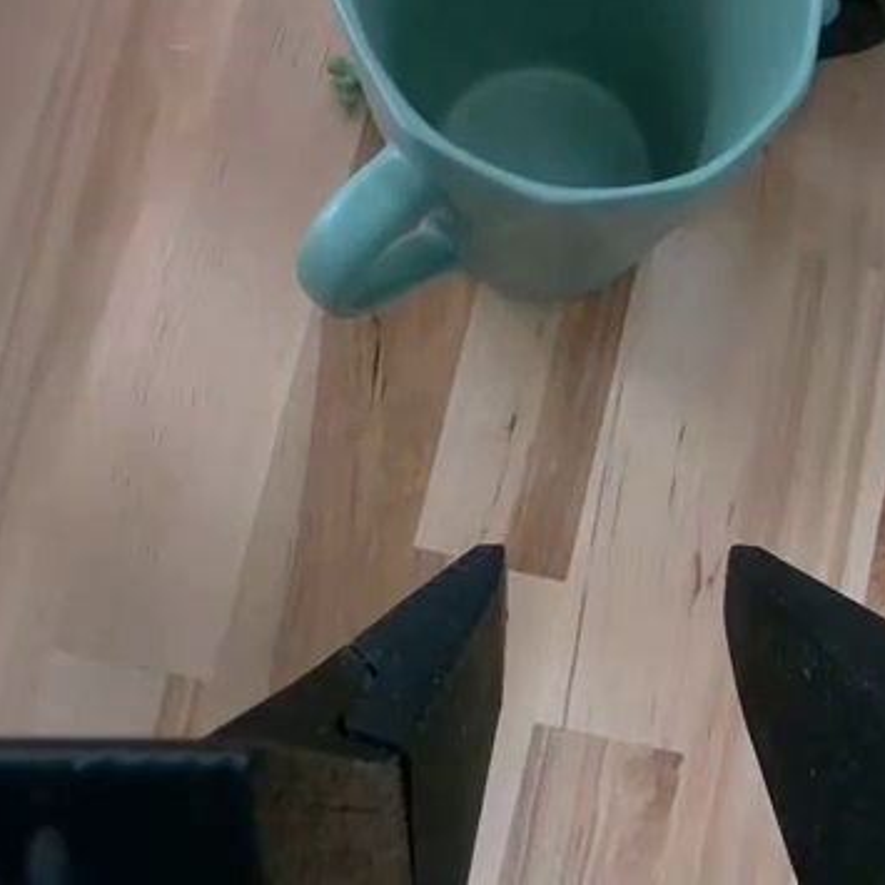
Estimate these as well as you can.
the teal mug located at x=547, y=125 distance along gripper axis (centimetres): 15.7
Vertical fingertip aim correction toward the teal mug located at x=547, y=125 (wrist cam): up
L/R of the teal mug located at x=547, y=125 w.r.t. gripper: left
